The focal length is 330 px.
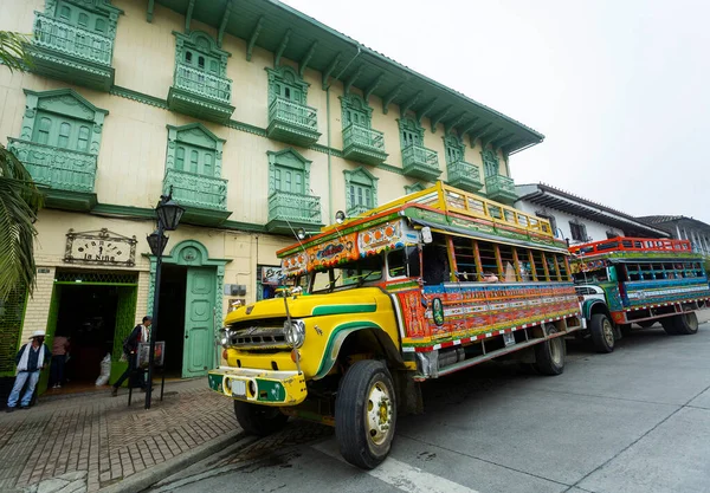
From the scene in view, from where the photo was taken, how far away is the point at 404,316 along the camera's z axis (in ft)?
14.9

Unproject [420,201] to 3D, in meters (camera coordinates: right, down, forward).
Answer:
(1.23, -0.84, 6.24)

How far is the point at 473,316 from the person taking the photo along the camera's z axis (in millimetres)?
5383

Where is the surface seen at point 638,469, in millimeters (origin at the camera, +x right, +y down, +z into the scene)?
(2767, 2183, 3242)

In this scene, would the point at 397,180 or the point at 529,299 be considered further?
the point at 397,180

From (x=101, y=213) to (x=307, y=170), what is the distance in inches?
261

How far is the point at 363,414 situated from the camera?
3.45 meters

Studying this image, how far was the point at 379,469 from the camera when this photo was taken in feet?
11.9

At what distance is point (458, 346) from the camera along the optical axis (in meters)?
5.38

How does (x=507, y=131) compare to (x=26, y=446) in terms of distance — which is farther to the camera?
(x=507, y=131)

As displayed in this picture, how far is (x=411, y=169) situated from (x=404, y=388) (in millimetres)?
12551

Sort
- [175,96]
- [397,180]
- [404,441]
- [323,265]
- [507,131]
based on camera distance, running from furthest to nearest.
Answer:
[507,131]
[397,180]
[175,96]
[323,265]
[404,441]

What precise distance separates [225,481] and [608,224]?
30304 mm

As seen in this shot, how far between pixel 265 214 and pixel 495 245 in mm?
7999

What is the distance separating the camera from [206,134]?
10969 mm

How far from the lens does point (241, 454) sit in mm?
4434

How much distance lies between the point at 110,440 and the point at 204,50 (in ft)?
39.2

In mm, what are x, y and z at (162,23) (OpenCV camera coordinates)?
(-6419, -7466, 11086)

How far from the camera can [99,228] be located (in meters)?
8.94

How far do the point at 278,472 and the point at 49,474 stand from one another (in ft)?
8.90

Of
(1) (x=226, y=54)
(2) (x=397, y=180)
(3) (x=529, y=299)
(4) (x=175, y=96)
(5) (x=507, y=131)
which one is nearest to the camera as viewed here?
(3) (x=529, y=299)

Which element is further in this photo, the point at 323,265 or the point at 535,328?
the point at 535,328

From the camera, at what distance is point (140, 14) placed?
10719 millimetres
